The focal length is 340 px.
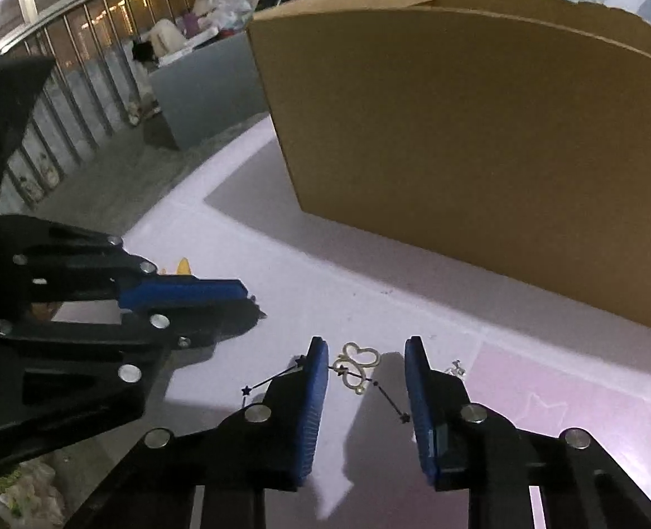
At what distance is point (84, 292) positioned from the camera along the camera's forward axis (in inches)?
5.09

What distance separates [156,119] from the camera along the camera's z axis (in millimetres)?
1819

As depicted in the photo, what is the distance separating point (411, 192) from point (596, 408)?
118mm

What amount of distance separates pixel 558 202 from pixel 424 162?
0.172 feet

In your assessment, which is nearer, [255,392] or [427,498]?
[427,498]

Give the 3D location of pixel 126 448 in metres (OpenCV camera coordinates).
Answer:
(-0.096, 0.084, 0.124)

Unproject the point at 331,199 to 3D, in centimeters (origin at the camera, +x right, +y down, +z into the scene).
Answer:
(0.3, -3.3, 17.1)

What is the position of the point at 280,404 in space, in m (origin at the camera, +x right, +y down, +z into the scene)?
(-0.013, 0.037, 0.085)

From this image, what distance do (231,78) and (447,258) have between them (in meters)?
1.396

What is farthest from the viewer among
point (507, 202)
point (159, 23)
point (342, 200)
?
point (159, 23)

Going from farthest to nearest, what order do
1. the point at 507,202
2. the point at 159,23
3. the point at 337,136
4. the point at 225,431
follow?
the point at 159,23 > the point at 337,136 > the point at 507,202 > the point at 225,431

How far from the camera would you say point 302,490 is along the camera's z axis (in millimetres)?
103

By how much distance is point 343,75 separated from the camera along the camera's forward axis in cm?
11.1

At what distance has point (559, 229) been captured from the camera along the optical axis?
0.105m

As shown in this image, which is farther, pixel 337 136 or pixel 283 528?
pixel 337 136

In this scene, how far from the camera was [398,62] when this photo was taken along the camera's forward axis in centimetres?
9.5

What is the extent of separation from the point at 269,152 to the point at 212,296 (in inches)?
5.75

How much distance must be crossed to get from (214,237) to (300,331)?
0.088m

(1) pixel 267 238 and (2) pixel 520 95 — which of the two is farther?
(1) pixel 267 238

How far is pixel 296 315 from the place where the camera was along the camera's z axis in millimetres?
151

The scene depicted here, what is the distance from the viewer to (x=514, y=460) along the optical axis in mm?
55

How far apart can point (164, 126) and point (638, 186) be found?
6.720 feet

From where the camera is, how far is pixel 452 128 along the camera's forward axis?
103 millimetres
